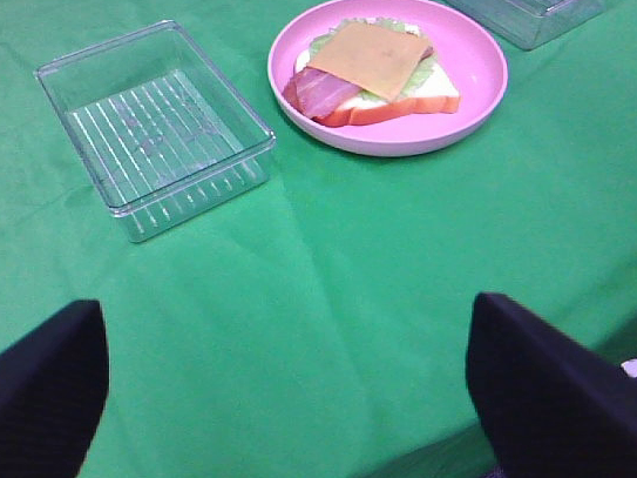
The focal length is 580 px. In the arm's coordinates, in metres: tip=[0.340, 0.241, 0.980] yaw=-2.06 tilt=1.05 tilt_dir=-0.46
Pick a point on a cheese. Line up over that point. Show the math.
Cheese: pixel (372, 56)
Going straight down, the gripper lands: below the picture
Error right in the picture ~ 0.075 m
Error up in the picture ~ 0.368 m
Picture right, in the arm's axes = (cos(yaw), sin(yaw)) = (cos(-2.06), sin(-2.06)) = (-0.470, -0.883)
Picture up, in the arm's axes = (-sin(yaw), cos(yaw)) = (0.883, -0.470)
Move = error right * picture right + error up * picture up = 0.075 * (-0.470, -0.883) + 0.368 * (0.883, -0.470) = (0.290, -0.239) m
Target = tip + move = (0.340, 0.241) + (0.290, -0.239) = (0.630, 0.002) m
Distance to move = sqrt(0.290**2 + (-0.239)**2) = 0.376 m
Lined up before the move (within 0.02 m)? 0.376 >= 0.02, so no
